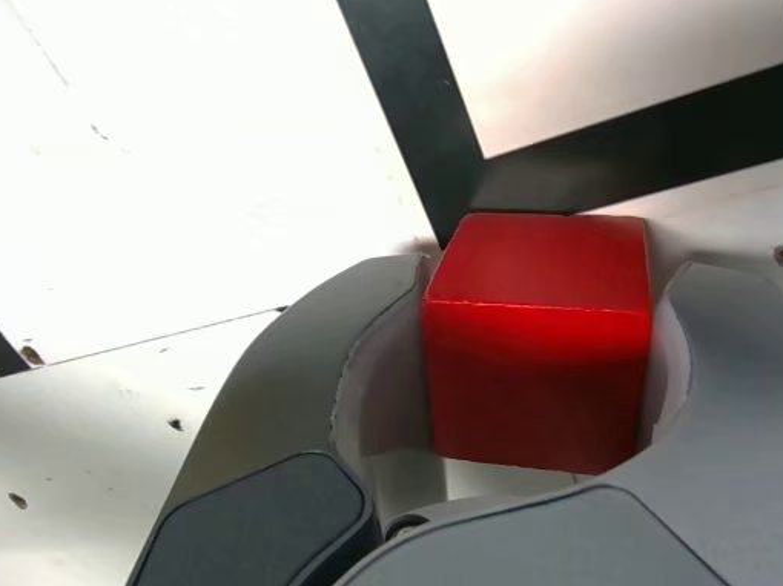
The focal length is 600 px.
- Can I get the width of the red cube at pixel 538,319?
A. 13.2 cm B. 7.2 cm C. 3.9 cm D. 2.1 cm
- C
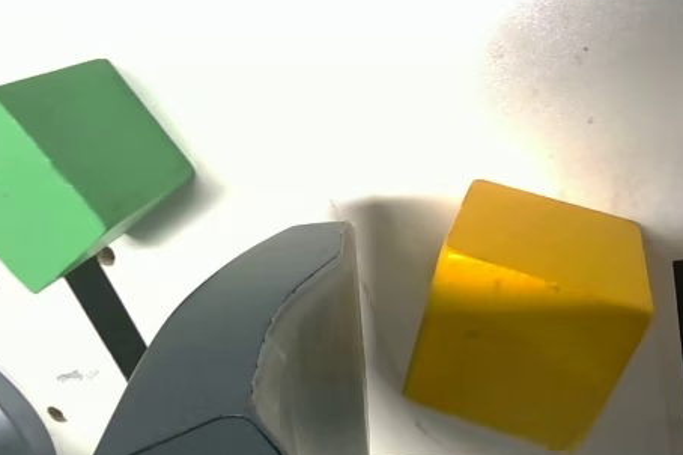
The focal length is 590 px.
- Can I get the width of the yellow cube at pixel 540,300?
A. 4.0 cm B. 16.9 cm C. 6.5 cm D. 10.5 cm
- A
